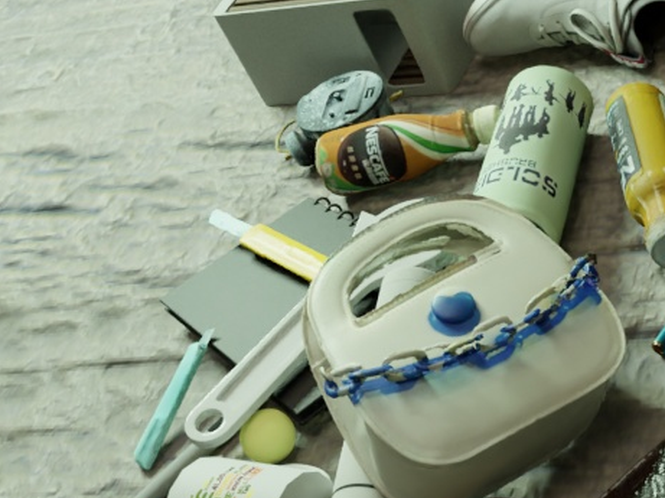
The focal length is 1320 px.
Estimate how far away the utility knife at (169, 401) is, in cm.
102.8
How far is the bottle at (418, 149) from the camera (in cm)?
116.2
